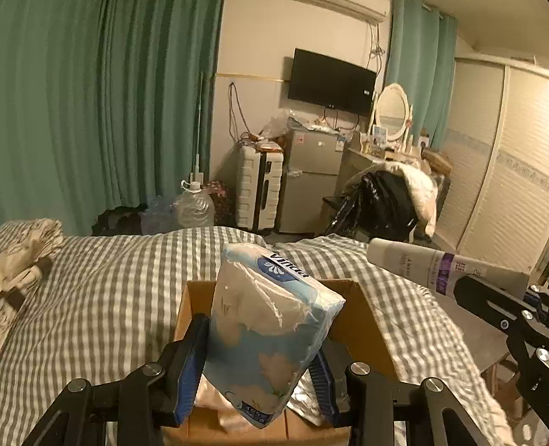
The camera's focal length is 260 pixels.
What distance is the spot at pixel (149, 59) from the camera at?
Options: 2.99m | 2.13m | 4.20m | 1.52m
1.52m
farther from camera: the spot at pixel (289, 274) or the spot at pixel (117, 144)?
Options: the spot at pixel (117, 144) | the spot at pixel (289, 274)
the spot at pixel (117, 144)
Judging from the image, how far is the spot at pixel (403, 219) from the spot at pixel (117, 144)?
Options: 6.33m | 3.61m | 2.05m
2.05m
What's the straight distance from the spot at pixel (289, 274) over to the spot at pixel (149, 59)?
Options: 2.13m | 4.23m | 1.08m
2.13m
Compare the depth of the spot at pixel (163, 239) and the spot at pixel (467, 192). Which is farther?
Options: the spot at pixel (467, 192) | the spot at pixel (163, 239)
the spot at pixel (467, 192)
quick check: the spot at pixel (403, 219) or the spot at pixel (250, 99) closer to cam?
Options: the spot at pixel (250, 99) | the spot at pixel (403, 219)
the spot at pixel (403, 219)
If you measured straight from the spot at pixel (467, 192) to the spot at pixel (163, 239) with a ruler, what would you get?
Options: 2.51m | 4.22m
2.51m
